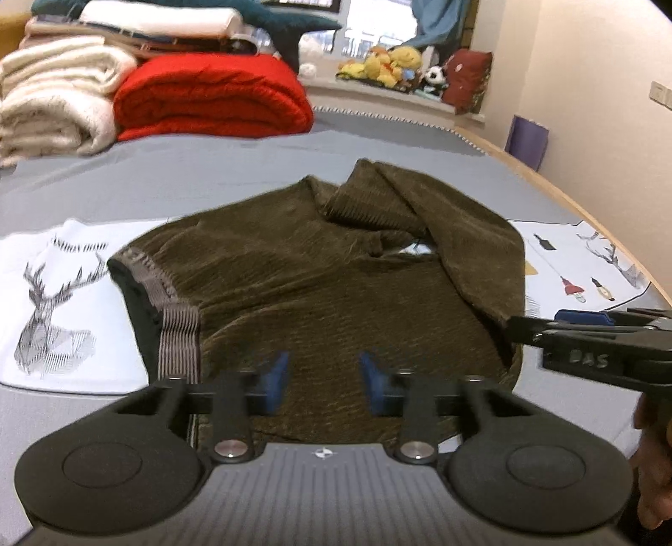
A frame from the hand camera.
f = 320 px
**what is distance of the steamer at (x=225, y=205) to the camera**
Not in frame

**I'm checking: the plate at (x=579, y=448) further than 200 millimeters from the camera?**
Not visible

**Find the pants and give the pixel.**
(x=335, y=290)

